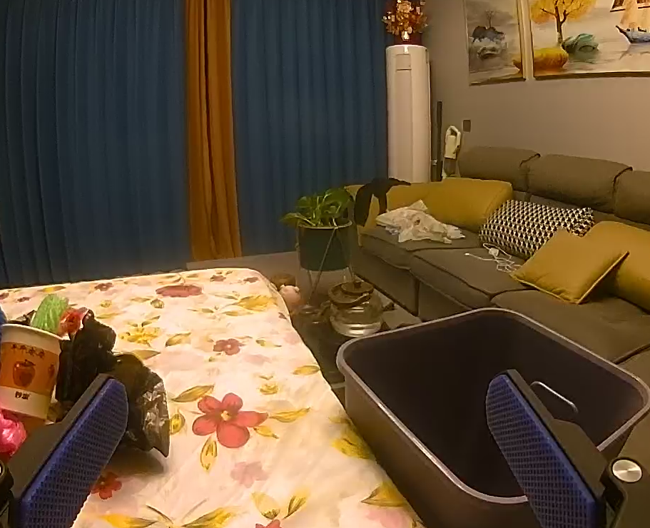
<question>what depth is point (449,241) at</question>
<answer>94 inches</answer>
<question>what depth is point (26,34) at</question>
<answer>94 inches</answer>
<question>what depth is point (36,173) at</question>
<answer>106 inches</answer>
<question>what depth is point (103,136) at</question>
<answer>111 inches</answer>
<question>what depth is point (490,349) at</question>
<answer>19 inches</answer>
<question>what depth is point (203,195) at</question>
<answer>125 inches</answer>
